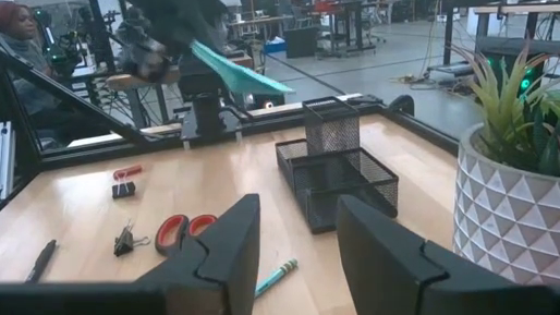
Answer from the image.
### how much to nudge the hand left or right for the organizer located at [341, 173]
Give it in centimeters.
8.9 cm to the right, more or less.

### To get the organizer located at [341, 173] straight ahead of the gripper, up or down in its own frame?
It's down in the gripper's frame.

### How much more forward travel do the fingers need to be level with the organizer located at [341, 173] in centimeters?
Looks like 35.2 cm.

